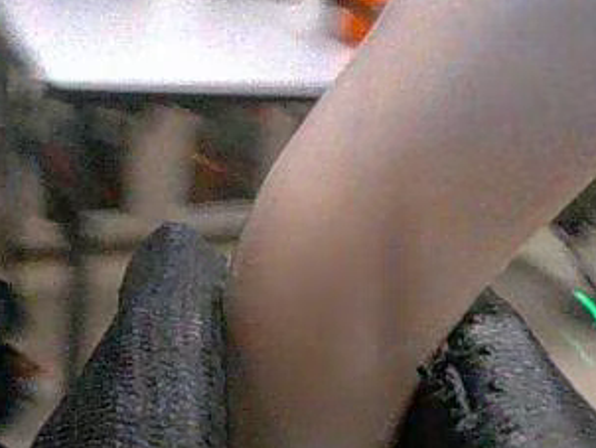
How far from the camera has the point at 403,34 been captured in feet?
0.221

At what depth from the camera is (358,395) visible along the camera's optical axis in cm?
7.2

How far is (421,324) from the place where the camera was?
0.070m

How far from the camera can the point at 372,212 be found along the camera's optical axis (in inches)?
2.65

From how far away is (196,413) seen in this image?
6.2 centimetres

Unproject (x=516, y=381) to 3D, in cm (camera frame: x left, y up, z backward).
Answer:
(-1.8, -1.3, -6.7)

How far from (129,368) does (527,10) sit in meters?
0.042

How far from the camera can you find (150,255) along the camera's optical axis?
9.3 centimetres

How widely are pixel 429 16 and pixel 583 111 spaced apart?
14 mm

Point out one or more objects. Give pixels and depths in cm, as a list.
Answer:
- bent beige grip (464, 123): 6.4 cm

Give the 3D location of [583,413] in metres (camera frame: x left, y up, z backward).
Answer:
(-0.023, -0.015, -0.067)

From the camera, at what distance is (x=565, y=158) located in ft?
0.217

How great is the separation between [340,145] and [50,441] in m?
0.034

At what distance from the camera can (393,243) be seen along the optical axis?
67mm

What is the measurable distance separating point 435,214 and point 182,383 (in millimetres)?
25
